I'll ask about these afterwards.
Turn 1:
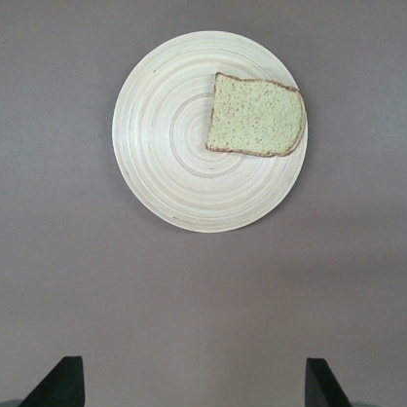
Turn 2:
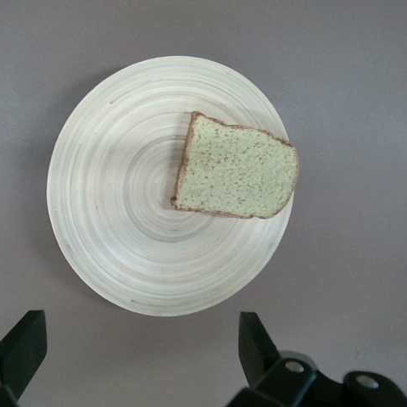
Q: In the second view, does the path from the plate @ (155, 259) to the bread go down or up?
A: up
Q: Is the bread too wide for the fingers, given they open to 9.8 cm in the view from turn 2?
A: yes
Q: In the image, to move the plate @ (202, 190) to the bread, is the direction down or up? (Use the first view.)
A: up
